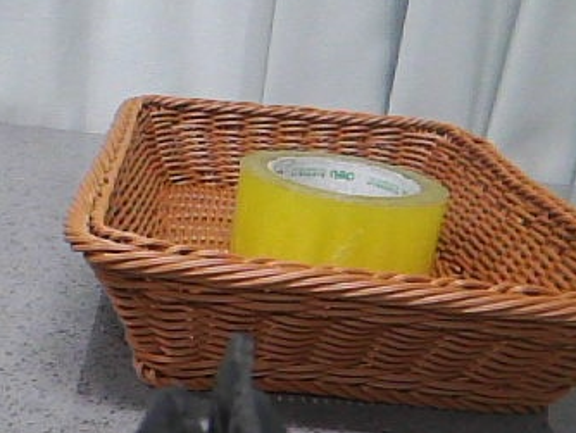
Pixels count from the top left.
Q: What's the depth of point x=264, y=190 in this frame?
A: 42.1 cm
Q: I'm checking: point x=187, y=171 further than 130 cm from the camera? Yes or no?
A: no
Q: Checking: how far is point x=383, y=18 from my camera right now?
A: 76.8 cm
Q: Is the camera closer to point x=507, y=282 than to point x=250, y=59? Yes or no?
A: yes
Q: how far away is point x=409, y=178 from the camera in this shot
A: 47.5 cm
